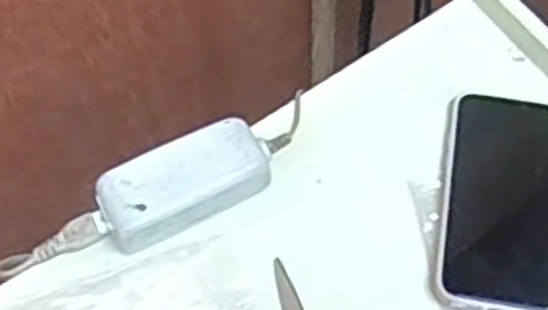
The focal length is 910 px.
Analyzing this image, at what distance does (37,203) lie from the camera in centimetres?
84.5

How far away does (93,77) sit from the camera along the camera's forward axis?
0.755 metres

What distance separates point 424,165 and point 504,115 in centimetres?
6.1

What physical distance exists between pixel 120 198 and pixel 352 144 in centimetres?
15.4

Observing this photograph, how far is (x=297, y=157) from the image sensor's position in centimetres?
58.7

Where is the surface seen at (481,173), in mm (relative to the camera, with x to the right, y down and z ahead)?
(131, 12, 577)

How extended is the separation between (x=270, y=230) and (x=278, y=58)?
377mm

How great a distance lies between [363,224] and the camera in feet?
1.877

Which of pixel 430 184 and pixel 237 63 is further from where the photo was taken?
pixel 237 63

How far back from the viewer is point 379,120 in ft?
1.972

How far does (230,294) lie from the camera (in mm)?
546

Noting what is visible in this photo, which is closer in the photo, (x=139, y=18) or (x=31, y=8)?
(x=31, y=8)

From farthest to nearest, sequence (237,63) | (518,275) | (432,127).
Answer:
(237,63)
(432,127)
(518,275)

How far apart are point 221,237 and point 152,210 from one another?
45mm

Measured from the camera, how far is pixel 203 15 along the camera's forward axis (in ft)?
2.595

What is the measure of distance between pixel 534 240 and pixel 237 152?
0.187 m

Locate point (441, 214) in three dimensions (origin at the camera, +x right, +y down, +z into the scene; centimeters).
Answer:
(10.5, 3.7, 57.0)

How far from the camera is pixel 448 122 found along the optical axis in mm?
597

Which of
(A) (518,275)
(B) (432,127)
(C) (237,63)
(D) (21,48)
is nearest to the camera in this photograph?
(A) (518,275)

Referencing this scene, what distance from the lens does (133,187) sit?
55.1 cm

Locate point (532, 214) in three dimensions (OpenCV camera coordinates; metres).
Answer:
(0.157, 0.036, 0.556)

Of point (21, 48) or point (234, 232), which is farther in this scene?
point (21, 48)

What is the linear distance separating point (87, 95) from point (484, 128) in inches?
13.55
